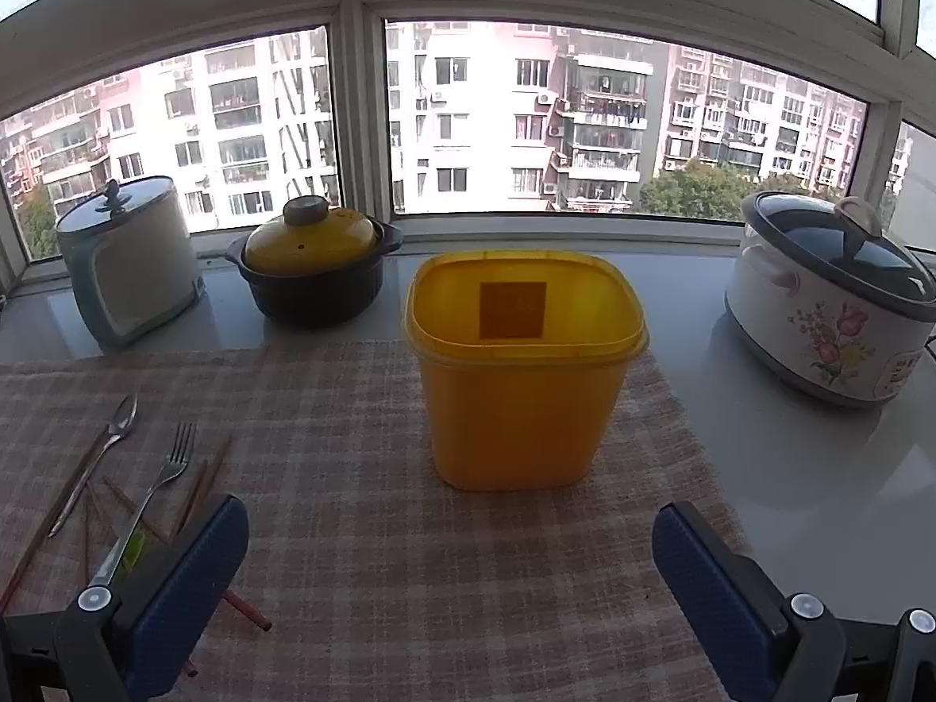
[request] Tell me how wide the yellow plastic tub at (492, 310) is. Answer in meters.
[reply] 0.118
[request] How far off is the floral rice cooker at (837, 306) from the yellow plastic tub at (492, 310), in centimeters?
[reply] 31.8
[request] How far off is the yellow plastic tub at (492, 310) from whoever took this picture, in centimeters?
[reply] 36.1
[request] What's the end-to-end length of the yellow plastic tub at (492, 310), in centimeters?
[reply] 16.8
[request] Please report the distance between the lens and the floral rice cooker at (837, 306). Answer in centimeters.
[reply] 33.6
